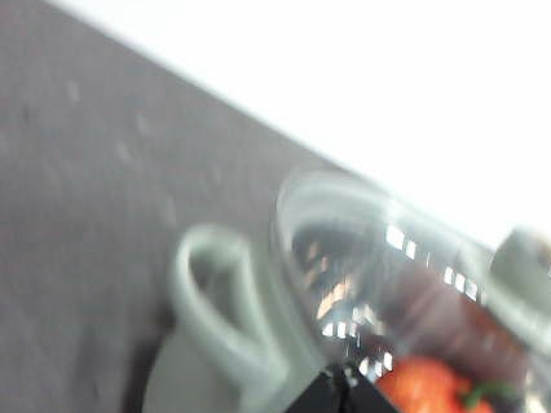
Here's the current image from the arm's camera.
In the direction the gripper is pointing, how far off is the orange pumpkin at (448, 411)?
13.6 cm
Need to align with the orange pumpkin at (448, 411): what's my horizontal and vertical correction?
right by 5.4 cm, down by 10.1 cm
